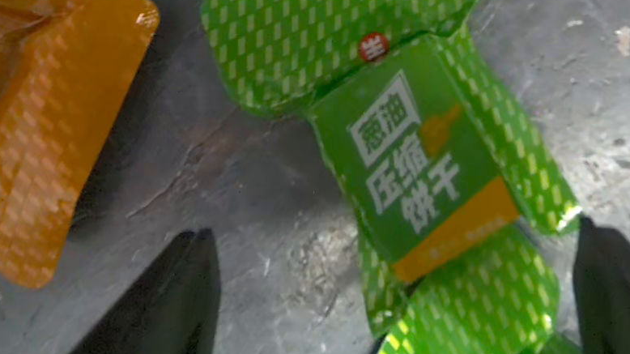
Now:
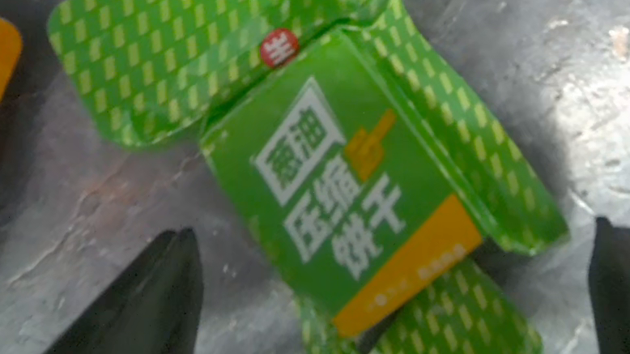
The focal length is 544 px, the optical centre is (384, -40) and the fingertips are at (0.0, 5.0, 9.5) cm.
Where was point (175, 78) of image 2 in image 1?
[289, 60]
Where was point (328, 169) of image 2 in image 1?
[405, 143]
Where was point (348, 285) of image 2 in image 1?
[410, 238]
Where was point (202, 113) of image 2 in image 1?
[309, 89]
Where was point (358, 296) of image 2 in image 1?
[417, 248]
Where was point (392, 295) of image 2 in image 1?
[443, 250]
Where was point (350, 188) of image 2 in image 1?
[420, 160]
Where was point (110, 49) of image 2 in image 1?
[243, 31]
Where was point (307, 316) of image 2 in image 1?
[369, 263]
